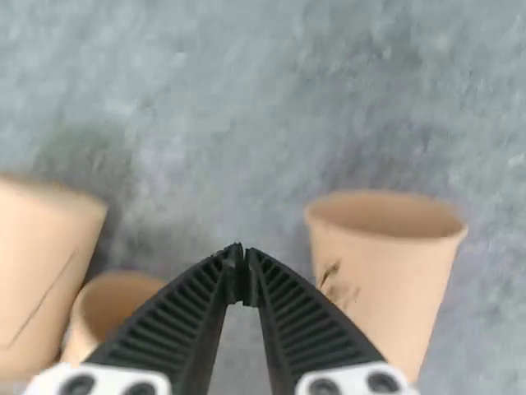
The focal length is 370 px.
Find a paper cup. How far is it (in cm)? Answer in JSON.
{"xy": [384, 246], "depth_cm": 15.3}
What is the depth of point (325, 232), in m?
0.17
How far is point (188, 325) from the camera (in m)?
0.09
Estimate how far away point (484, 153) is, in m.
0.22
